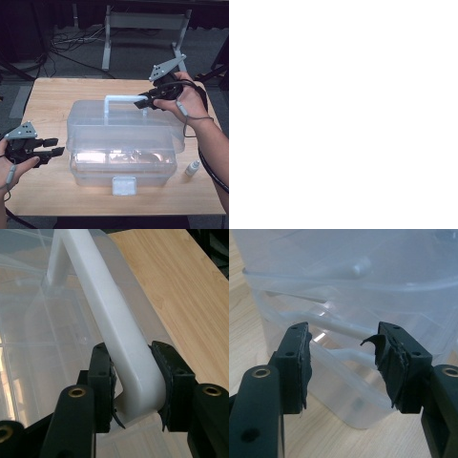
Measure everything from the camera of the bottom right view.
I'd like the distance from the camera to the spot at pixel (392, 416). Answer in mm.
258 millimeters.
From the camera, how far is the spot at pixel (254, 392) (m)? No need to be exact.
0.06 meters.
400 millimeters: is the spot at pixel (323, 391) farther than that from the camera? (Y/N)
N.
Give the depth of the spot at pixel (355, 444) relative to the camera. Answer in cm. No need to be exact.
23 centimeters.
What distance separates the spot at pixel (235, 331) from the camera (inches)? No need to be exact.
11 inches.
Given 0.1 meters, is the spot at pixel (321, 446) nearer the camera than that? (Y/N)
N.
